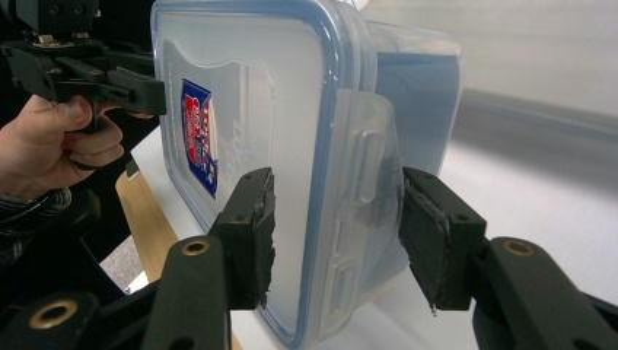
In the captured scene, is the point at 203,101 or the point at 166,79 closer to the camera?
the point at 203,101

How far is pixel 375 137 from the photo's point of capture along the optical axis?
88mm

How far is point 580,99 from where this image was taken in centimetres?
19.5

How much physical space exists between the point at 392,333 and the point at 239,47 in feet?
0.55

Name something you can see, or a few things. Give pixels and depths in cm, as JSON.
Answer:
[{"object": "container", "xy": [292, 88], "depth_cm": 9.4}]

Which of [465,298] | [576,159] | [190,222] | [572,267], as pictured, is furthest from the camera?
[190,222]

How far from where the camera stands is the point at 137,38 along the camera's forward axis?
0.96 m

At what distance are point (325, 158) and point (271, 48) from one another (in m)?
0.04

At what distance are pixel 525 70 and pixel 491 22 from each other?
7.7 centimetres

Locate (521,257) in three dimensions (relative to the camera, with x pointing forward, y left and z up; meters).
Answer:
(0.064, -0.043, -0.017)

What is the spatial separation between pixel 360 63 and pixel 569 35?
244mm

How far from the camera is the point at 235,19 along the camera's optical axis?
12.2cm

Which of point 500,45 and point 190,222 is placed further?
point 190,222

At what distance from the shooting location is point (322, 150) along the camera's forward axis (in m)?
0.08

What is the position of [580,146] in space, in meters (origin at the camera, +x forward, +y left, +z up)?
(0.193, -0.167, 0.017)

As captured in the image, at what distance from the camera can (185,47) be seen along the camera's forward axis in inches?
7.60

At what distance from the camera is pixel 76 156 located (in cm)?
28.5

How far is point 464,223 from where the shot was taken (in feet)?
0.23
